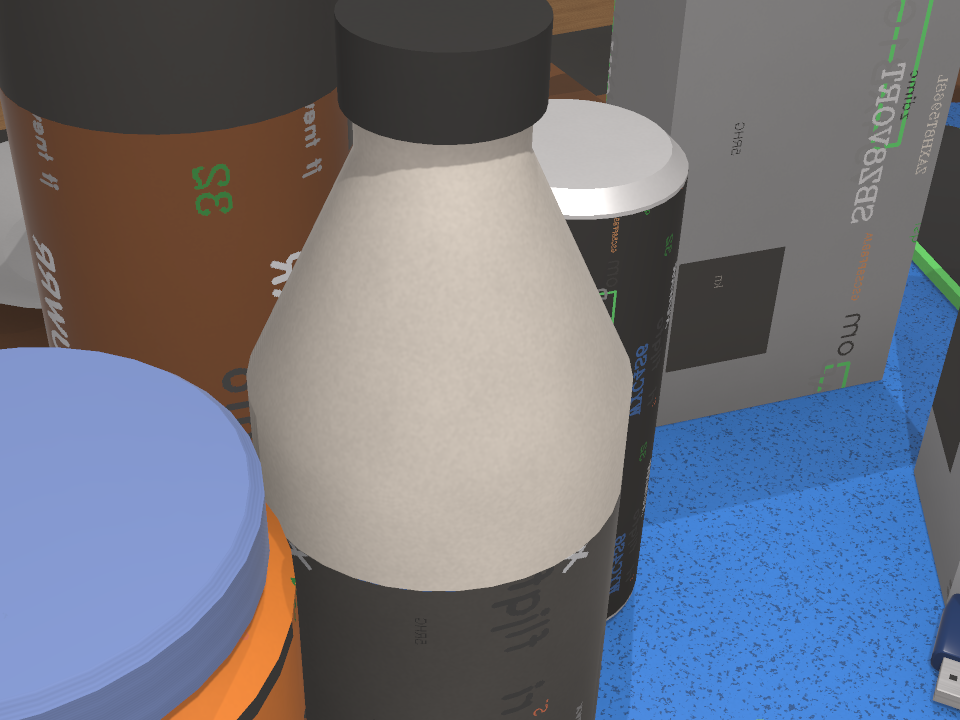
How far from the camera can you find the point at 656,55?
0.365m

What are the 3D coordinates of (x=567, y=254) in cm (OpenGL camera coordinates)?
(1.3, 1.6, -19.8)

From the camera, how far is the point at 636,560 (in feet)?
1.166

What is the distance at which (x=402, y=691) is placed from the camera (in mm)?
216

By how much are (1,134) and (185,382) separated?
43.2 cm

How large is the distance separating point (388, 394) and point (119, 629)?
5.0 cm

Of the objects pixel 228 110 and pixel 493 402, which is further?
pixel 228 110

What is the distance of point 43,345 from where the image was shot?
1.504 feet

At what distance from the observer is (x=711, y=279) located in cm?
40.0

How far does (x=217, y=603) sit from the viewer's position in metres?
0.171

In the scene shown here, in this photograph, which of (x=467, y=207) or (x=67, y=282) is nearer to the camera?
(x=467, y=207)

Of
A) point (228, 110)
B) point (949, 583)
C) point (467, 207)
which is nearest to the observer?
point (467, 207)

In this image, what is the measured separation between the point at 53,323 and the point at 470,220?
0.150 m

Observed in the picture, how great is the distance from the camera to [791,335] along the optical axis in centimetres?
42.6

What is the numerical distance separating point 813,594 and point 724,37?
154 millimetres

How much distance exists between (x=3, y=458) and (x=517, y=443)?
7.3cm

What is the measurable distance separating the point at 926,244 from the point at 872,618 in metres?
0.201

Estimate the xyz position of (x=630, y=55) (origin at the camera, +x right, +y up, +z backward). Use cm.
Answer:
(4.3, 8.7, -38.1)

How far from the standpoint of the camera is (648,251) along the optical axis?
0.287 metres

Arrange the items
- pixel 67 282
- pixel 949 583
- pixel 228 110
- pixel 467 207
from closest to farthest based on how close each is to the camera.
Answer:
pixel 467 207 < pixel 228 110 < pixel 67 282 < pixel 949 583

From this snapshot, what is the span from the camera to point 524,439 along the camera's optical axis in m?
0.193

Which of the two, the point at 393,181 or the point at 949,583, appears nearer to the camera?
the point at 393,181

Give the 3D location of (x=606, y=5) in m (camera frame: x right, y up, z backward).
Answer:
(0.232, 0.649, -2.432)
